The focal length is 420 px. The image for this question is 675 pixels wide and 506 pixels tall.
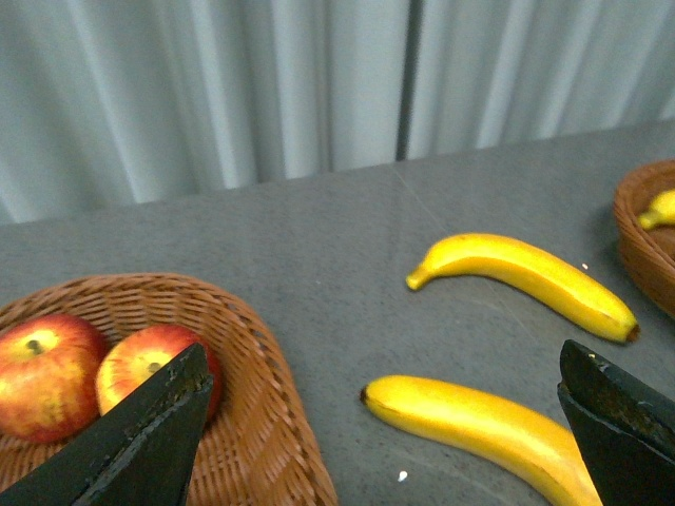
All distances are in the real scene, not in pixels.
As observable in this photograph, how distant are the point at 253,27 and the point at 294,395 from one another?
411mm

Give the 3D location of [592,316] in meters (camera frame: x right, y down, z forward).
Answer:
(0.212, 0.048, 0.347)

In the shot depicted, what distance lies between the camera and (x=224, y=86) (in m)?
0.463

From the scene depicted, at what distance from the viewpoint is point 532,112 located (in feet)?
2.155

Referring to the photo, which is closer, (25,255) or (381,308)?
(381,308)

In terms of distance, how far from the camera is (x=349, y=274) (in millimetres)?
420

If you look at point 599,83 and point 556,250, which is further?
point 599,83

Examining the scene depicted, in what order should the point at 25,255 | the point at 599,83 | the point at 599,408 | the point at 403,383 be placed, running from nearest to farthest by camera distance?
the point at 599,408 < the point at 403,383 < the point at 25,255 < the point at 599,83

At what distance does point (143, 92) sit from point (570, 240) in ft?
1.623

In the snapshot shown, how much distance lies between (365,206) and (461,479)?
1.067ft

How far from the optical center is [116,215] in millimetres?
497

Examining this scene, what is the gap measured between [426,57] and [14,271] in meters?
0.519

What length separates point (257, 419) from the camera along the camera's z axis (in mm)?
256

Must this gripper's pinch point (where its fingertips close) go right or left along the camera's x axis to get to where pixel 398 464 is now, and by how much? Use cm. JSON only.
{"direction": "right", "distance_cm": 3.1}

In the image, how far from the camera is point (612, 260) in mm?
434

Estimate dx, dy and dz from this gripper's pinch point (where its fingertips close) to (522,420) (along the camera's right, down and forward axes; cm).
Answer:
(10.8, 8.0, 16.1)

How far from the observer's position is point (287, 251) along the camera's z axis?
1.463ft

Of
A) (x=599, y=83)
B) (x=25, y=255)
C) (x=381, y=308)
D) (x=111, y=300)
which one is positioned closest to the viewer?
(x=111, y=300)

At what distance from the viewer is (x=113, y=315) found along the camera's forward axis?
312 millimetres

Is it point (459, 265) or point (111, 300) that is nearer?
point (111, 300)

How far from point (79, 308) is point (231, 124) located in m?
0.278

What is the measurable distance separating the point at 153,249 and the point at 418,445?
32.7 centimetres

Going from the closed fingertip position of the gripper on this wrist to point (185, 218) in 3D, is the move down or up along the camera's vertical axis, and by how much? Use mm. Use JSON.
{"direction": "up", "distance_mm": 69}

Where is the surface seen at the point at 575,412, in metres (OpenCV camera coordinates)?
(0.052, 0.034, 0.091)

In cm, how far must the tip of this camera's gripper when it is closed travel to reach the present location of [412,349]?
26.0

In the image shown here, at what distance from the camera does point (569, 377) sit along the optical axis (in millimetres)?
94

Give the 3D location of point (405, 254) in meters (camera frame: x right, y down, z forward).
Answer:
(0.072, -0.005, 0.445)
